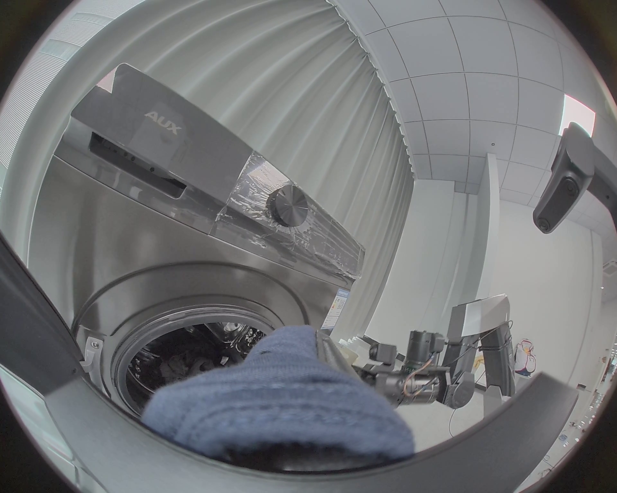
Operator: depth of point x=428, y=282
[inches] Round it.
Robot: 83 inches
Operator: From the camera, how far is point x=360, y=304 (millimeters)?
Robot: 1904 millimeters
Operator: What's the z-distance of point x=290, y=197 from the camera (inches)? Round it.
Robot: 9 inches
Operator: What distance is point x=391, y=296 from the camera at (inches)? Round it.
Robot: 91 inches
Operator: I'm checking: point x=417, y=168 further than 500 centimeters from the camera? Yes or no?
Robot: No
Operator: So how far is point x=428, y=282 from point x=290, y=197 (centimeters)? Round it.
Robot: 268 centimeters
